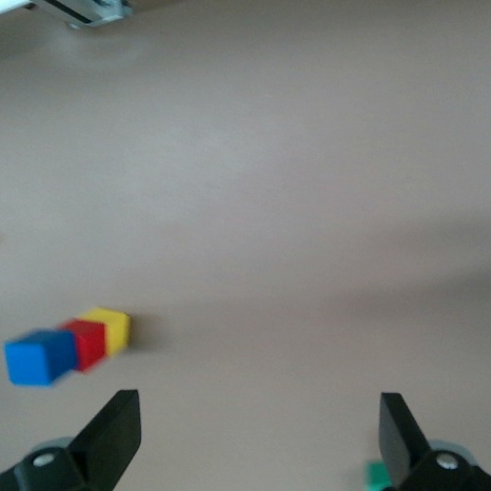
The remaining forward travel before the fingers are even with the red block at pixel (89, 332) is 321 mm.
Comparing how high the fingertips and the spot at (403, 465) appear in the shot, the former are higher.
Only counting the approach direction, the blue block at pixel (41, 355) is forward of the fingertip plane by 257 mm.
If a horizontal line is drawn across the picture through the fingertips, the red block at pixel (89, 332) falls above it.
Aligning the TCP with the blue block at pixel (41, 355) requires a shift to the left.
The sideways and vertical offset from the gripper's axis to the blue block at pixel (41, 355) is 250 mm to the left and 77 mm down.
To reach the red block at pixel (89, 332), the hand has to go left.
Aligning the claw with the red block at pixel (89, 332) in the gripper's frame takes 230 mm to the left and 71 mm down.
